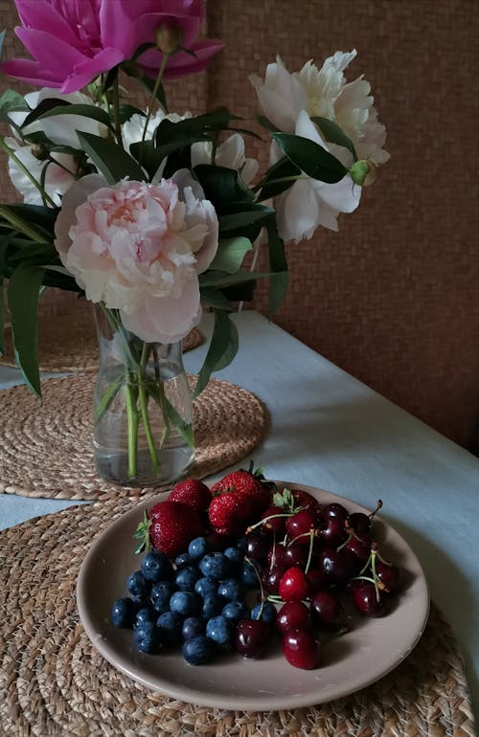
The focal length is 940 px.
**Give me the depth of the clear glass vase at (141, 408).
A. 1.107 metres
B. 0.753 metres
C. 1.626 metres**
B

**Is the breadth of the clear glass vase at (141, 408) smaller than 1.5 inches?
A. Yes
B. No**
B

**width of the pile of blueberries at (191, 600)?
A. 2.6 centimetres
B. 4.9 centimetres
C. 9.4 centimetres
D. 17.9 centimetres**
C

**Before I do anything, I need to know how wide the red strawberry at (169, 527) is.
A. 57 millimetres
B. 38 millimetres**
B

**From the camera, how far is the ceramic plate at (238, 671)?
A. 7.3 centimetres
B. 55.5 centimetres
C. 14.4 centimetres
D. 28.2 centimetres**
B

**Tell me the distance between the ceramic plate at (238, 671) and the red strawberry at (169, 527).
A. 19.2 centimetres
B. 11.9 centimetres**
B

